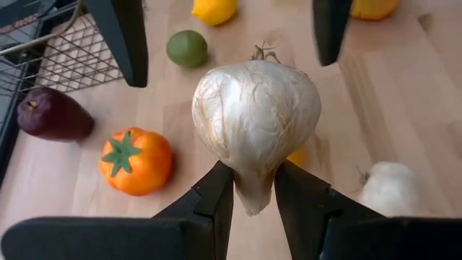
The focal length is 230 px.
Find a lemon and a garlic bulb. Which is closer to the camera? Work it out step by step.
Lemon: at (212, 17), depth ≈ 33.5 cm
Garlic bulb: at (257, 101), depth ≈ 7.2 cm
Comparison: 7.2 < 33.5
Closer: garlic bulb
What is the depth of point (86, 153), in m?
0.35
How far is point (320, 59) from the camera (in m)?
0.09
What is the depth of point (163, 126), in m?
0.32
